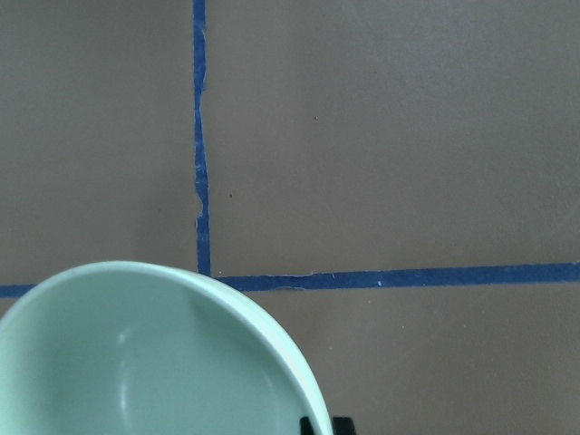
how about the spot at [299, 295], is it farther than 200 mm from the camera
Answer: yes
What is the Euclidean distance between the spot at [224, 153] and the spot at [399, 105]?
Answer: 117 mm
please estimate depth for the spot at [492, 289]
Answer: 228 mm
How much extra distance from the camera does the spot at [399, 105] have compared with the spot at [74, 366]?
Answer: 61 mm
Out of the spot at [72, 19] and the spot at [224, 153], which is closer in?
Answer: the spot at [224, 153]
